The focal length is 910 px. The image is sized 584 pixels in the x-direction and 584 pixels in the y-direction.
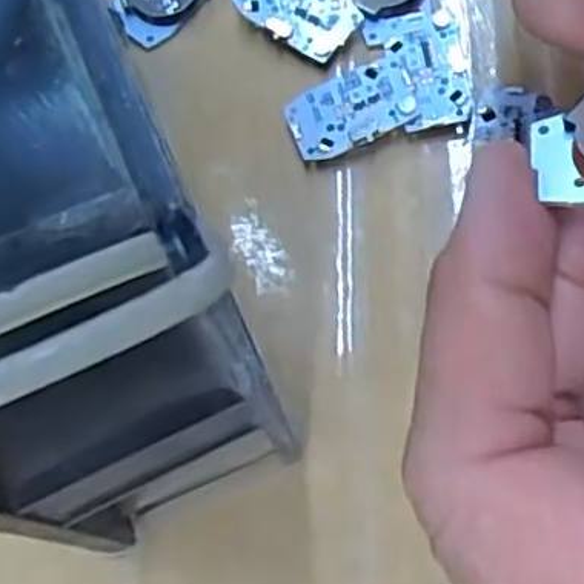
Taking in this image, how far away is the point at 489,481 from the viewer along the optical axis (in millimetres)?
109

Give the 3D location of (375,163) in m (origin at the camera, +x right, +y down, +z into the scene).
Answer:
(0.020, -0.030, 0.210)

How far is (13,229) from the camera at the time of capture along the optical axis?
0.10m

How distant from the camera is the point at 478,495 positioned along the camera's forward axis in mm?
109

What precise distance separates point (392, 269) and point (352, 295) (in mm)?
11

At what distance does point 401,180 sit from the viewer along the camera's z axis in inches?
8.16

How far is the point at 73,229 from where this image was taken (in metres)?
0.10

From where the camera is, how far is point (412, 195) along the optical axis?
206 millimetres

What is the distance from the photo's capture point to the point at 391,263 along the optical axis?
8.03 inches

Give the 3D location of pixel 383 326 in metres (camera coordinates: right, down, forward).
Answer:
(0.020, 0.007, 0.201)

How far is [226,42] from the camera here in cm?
22.3

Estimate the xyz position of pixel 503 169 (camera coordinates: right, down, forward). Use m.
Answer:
(0.030, -0.017, 0.127)

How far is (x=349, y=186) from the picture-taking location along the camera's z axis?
8.24 inches

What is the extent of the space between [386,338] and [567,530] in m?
0.10
